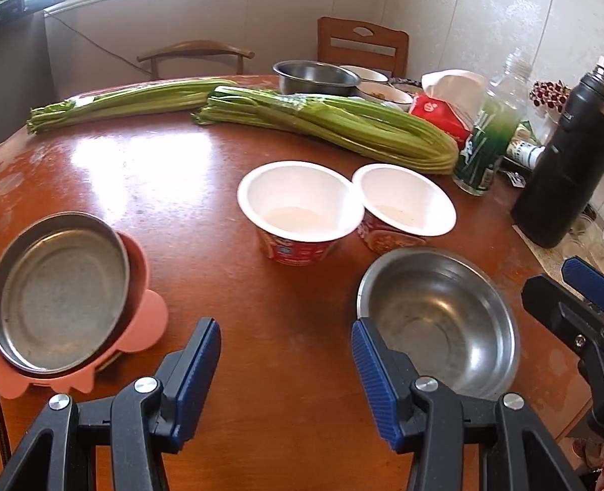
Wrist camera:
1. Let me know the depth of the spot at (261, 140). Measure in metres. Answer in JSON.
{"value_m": 0.426}
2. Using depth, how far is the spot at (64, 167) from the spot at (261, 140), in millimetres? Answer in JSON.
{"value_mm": 299}
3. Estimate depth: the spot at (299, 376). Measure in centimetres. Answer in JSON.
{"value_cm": 20.9}
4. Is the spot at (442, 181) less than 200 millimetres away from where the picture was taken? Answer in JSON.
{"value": false}
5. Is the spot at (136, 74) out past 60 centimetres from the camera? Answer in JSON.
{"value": true}
